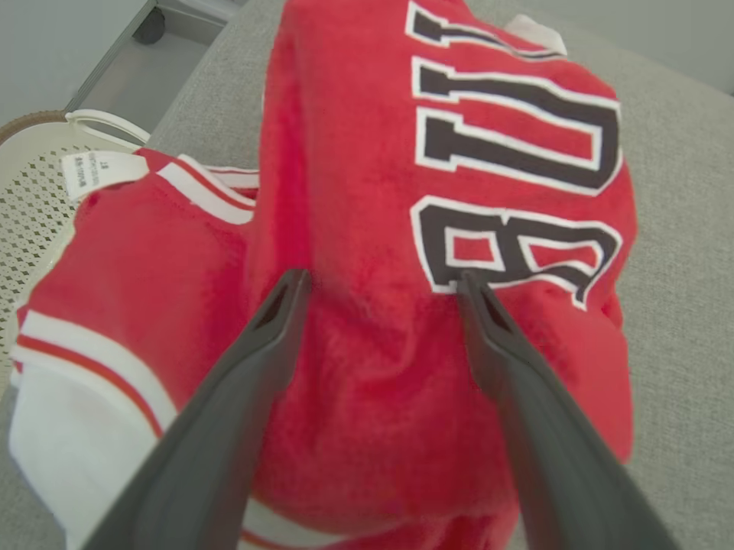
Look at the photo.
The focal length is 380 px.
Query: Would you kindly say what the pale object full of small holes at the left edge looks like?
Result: It looks like a perforated plastic basket.
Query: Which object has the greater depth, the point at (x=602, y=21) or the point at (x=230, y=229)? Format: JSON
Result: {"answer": "point at (x=602, y=21)"}
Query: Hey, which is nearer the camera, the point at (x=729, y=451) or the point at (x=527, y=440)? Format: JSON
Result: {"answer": "point at (x=527, y=440)"}
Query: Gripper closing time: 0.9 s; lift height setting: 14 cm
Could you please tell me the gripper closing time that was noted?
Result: 0.9 s
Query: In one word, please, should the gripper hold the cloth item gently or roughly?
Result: Gently
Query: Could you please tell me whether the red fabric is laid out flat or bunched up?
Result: Bunched up
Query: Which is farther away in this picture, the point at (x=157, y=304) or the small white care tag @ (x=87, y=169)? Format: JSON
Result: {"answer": "small white care tag @ (x=87, y=169)"}
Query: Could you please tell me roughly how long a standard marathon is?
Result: About 42.2 kilometres
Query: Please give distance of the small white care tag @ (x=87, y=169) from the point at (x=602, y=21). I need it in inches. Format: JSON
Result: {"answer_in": 26.8}
